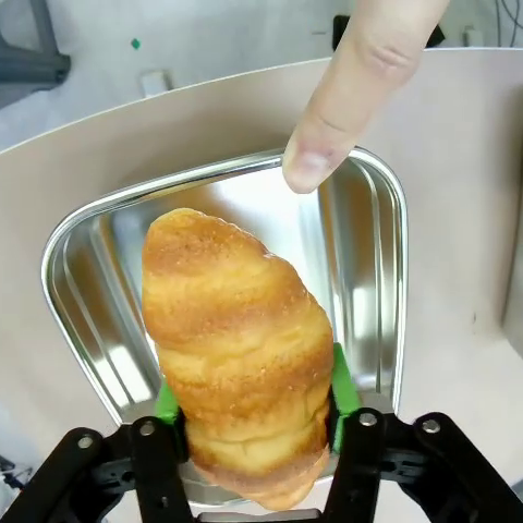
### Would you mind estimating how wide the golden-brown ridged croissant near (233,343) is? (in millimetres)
It's about 52 mm across.

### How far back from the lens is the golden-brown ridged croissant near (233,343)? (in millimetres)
It's 104 mm away.

